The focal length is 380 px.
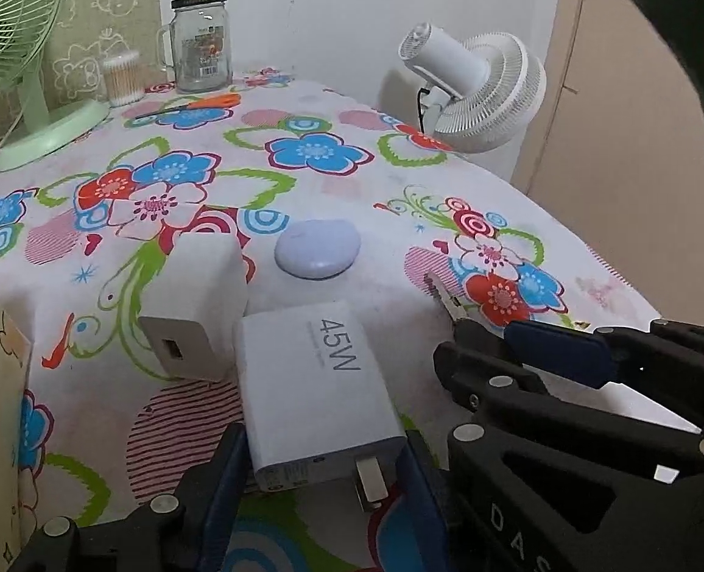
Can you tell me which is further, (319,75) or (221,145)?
(319,75)

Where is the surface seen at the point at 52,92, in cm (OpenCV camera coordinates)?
(-43.6, -31.9, 37.6)

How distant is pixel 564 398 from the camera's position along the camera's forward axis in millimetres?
144

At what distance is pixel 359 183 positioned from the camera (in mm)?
251

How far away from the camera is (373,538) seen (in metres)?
0.10

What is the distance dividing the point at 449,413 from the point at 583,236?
1.17 m

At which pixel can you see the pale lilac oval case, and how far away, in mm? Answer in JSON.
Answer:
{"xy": [317, 256], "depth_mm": 182}

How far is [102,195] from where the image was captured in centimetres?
23.1

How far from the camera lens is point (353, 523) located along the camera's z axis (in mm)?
102

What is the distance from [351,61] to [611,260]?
36.43 inches

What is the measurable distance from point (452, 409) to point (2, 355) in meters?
0.19

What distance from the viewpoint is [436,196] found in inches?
9.85

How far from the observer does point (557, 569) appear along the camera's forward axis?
0.117 feet

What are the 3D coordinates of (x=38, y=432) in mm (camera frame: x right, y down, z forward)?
(-128, 55, 104)

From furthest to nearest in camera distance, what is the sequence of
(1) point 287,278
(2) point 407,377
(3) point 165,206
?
(3) point 165,206 → (1) point 287,278 → (2) point 407,377

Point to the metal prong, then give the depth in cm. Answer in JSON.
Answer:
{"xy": [369, 482], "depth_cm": 9.0}

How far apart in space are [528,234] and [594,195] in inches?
38.90

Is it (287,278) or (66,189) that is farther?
(66,189)

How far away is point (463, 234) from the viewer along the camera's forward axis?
0.22 meters
